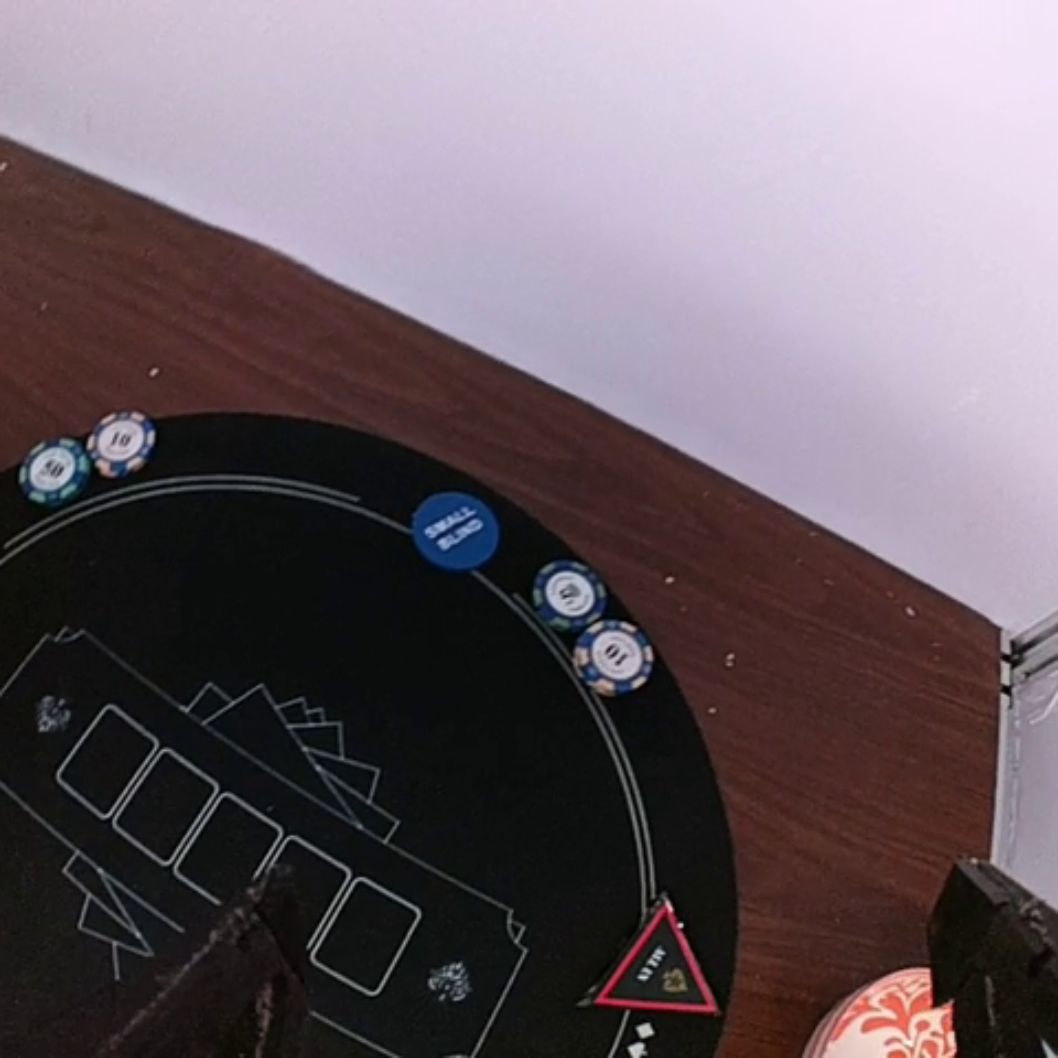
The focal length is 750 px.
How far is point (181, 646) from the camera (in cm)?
31.6
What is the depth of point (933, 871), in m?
0.39
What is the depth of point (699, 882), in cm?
34.4
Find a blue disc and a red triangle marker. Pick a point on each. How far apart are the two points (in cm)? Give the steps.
Blue disc: at (455, 527), depth ≈ 40.4 cm
Red triangle marker: at (655, 975), depth ≈ 30.2 cm
Offset across the image ≈ 23.2 cm
Depth offset = 40.4 - 30.2 = 10.2 cm
Total distance = sqrt(offset across the image^2 + depth offset^2) = sqrt(23.2^2 + 10.2^2) = 25.3 cm
